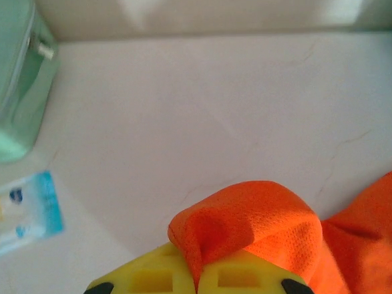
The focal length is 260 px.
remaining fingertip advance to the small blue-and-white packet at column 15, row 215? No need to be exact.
Approx. 20cm.
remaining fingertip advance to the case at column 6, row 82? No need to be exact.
Approx. 27cm.
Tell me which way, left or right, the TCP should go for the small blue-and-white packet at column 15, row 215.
Left.
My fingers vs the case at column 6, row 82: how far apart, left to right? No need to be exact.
24cm to the left.
